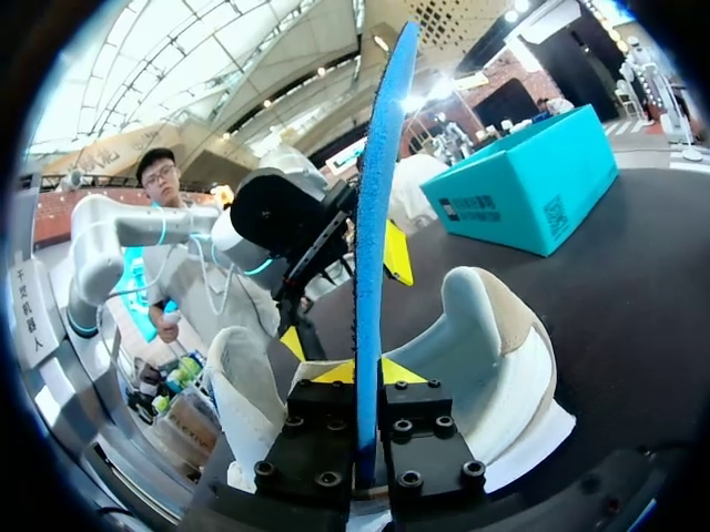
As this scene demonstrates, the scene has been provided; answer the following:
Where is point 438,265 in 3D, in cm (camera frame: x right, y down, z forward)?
(13.3, -1.4, 44.3)

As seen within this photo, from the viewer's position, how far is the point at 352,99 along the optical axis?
16.928 feet

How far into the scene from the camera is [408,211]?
1.044m

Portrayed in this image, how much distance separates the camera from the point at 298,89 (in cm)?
442.2

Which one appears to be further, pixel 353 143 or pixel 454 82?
pixel 353 143

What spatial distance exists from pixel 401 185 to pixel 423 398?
1.066 metres

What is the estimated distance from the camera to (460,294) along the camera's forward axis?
97 millimetres

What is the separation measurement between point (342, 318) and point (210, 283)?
537 mm

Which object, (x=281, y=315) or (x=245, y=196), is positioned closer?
(x=245, y=196)

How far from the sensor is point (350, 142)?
235.40 inches

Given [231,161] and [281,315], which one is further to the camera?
[231,161]

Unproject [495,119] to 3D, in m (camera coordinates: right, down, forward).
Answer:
(2.990, -3.693, 4.120)

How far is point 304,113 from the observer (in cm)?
520.4

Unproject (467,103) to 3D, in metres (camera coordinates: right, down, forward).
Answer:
(2.384, -4.168, 4.272)

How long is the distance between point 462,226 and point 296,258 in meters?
0.367

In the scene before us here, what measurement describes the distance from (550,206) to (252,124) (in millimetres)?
6680

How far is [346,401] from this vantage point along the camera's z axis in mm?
71

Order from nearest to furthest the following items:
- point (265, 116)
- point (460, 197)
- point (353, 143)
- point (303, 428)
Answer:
point (303, 428)
point (460, 197)
point (265, 116)
point (353, 143)

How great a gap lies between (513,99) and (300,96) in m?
5.384

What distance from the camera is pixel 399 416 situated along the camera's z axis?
0.068 meters

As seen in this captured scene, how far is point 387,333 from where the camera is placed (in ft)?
1.128

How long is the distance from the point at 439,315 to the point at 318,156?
7029 millimetres

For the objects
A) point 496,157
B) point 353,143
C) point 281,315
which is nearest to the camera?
point 281,315
